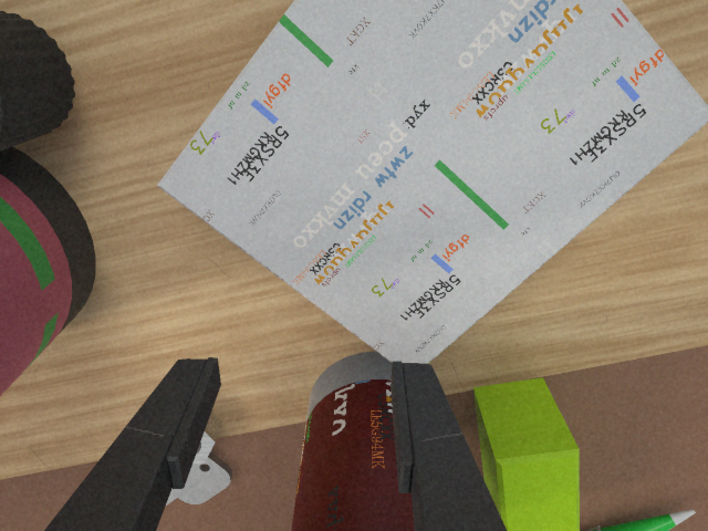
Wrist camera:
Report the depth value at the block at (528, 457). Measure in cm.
about 14.7 centimeters
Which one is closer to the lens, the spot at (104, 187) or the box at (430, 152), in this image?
the box at (430, 152)
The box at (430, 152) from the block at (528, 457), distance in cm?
about 9.0 centimeters
